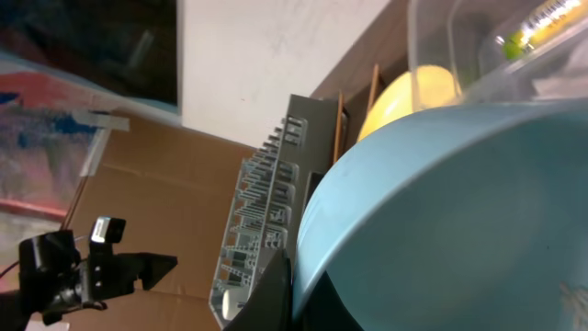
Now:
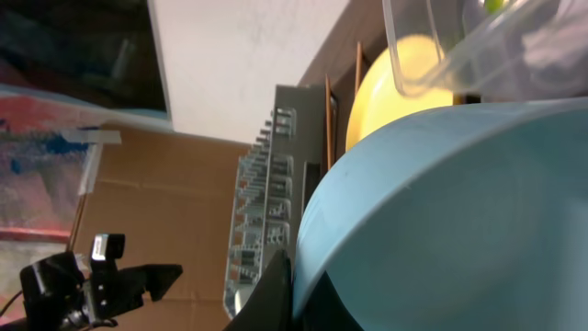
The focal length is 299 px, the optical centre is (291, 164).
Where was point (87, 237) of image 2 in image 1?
[87, 218]
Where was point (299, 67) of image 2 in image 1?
[314, 79]
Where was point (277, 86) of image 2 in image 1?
[292, 96]
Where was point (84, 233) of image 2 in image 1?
[80, 214]
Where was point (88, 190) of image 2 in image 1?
[90, 173]
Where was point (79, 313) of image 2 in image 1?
[71, 292]
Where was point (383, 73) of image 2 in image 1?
[399, 95]
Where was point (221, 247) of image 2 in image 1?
[214, 246]
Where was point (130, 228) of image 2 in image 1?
[128, 215]
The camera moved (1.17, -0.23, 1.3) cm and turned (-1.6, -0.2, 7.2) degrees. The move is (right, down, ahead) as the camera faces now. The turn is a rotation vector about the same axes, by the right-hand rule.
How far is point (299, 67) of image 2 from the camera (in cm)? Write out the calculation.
Same point in image 1: (314, 79)
Lens distortion: small
Without the rotation = (314, 79) rotated by (1.6, 0.2, -7.2) degrees = (304, 68)
Parallax in x = 304 - 299 = 5 px, too small to triangulate
Depth by eye: about 73.3 cm
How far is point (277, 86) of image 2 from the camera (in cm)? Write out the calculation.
Same point in image 1: (292, 96)
Lens distortion: small
Without the rotation = (292, 96) rotated by (1.6, 0.2, -7.2) degrees = (284, 88)
Parallax in x = 284 - 277 = 7 px, too small to triangulate
Depth by eye: about 56.5 cm
